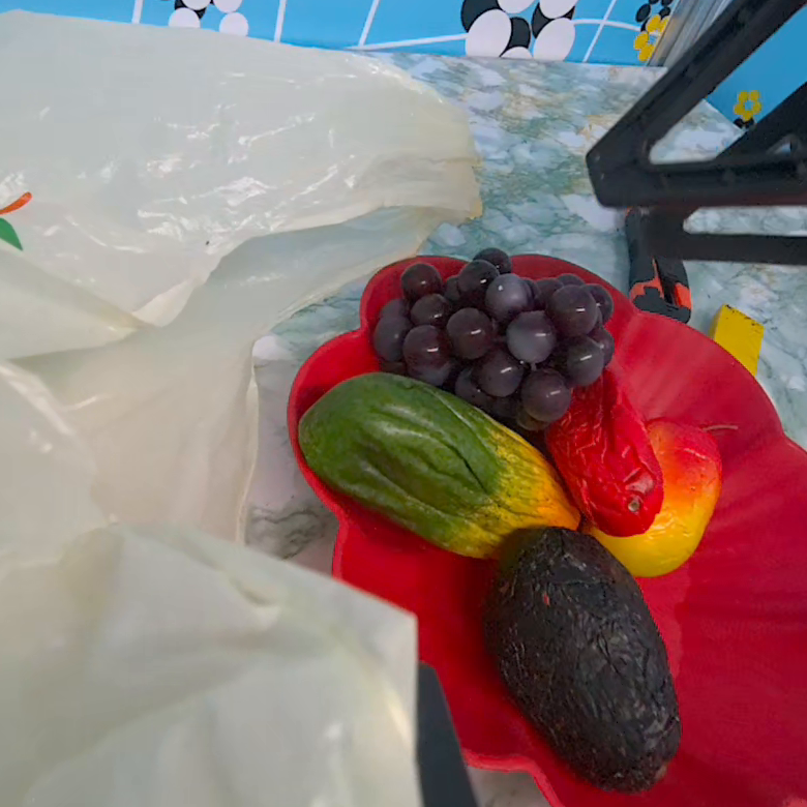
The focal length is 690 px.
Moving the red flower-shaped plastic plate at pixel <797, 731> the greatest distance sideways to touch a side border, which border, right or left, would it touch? left
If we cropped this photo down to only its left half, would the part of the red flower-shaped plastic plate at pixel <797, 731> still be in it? no
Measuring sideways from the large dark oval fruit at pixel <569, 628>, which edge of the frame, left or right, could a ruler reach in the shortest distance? right
